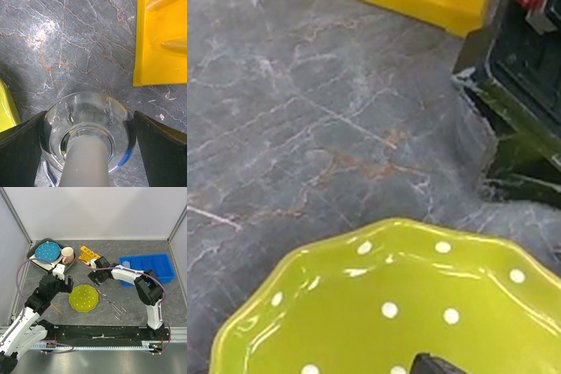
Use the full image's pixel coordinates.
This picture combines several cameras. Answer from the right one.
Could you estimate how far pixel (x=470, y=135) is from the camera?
39.5 cm
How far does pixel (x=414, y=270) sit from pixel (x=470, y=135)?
8.5 cm
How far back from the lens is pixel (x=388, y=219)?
34.3 cm
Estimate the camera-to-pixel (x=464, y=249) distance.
34.7 cm
